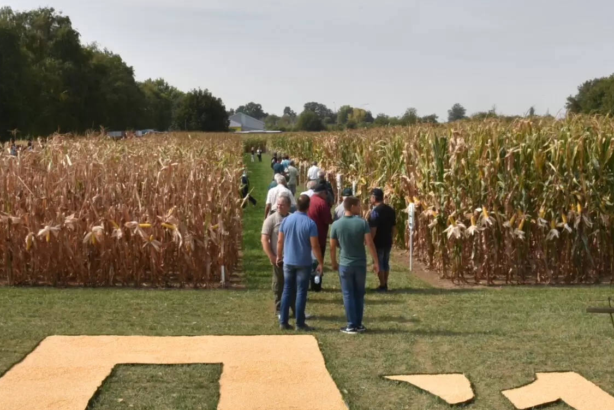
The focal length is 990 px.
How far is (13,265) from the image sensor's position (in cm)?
1612

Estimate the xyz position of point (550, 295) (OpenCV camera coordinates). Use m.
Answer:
(3.75, 1.40, 15.28)

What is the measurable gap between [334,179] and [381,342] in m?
17.7

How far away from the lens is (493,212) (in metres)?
16.8

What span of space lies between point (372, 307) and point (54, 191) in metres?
5.73

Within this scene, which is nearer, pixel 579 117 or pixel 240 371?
pixel 240 371

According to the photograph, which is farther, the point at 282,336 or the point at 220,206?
the point at 220,206

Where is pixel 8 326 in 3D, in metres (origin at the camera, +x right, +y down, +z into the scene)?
(-3.72, 1.51, 12.34)

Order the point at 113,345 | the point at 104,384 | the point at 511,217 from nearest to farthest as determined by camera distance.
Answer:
1. the point at 104,384
2. the point at 113,345
3. the point at 511,217

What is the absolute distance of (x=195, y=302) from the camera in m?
14.6

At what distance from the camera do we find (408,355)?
423 inches

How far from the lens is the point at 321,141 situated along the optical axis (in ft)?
134

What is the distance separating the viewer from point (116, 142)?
28.7 m

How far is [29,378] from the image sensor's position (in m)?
9.53

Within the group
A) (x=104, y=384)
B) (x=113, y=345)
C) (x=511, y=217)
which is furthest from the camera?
(x=511, y=217)

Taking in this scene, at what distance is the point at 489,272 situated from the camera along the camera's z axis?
17065 millimetres

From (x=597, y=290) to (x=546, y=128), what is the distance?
10.5 ft

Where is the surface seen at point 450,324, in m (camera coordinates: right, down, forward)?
(1.84, 1.53, 12.67)

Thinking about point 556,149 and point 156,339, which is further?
point 556,149

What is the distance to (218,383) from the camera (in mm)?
9427

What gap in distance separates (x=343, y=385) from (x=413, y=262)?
33.1 ft

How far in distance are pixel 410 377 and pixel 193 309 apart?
502 cm

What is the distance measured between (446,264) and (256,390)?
9.06 m
